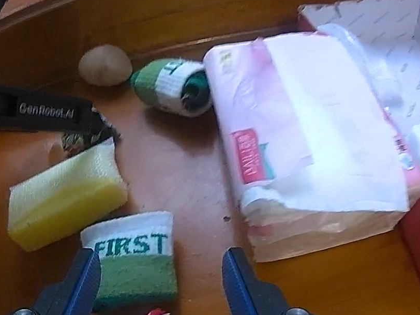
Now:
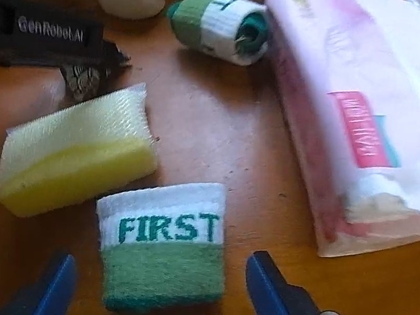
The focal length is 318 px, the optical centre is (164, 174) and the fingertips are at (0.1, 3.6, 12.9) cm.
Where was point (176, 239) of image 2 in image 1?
[134, 253]
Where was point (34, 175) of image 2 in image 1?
[36, 215]
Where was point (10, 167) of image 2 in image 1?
[17, 211]
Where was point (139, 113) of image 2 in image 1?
[108, 160]
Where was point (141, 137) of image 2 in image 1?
[110, 177]
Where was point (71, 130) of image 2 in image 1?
[60, 179]
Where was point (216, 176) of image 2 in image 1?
[173, 207]
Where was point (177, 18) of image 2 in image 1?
[138, 84]
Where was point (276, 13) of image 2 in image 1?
[207, 72]
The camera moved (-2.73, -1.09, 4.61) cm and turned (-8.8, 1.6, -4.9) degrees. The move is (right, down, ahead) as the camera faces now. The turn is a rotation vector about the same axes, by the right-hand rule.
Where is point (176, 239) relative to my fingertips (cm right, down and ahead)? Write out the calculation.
In image 1: (134, 253)
Lens distortion: small
Without the rotation = (134, 253) rotated by (8.8, -1.6, 4.9) degrees = (121, 200)
Shift in x = 121 - 176 = -55 px
Pixels from centre = 121 - 164 = -43 px
Depth = (focal length × move right - pixels from centre × move ahead) / shift = (318 × (-2.73) - (-43) × 4.61) / (-55) = (-868.14 - (-198.23)) / (-55) = -669.91 / (-55) = 12.2 cm
Right of the camera = (x - centre x) × depth / focal length = (176 - 164) × 12.2 / 318 = 0.5 cm
Down from the camera = (y - centre y) × depth / focal length = (239 - 174) × 12.2 / 318 = 2.5 cm
Offset = (right, down, depth) - fingertips = (0.5, 2.5, 12.2) - (0.1, 3.6, 12.9) = (0.4, -1.1, -0.7) cm
Between the fingers? maybe
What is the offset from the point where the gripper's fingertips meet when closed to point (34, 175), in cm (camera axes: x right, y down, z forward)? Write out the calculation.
In image 1: (36, 215)
Lens distortion: too large to triangulate
Estimated depth ≈ 14.2 cm
Right of the camera ≈ -6.2 cm
Down from the camera ≈ 0.0 cm
Offset = (right, down, depth) - fingertips = (-6.2, 0.0, 14.2) - (0.1, 3.6, 12.9) = (-6.3, -3.6, 1.3) cm
Between the fingers? no
